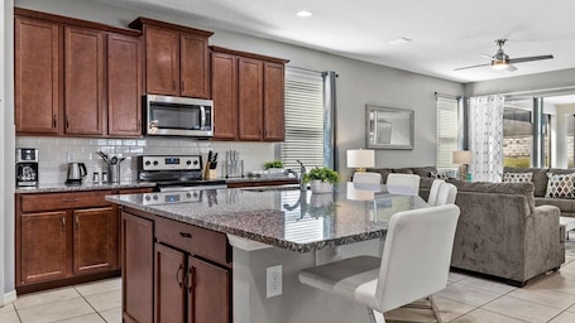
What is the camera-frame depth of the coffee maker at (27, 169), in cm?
393.2
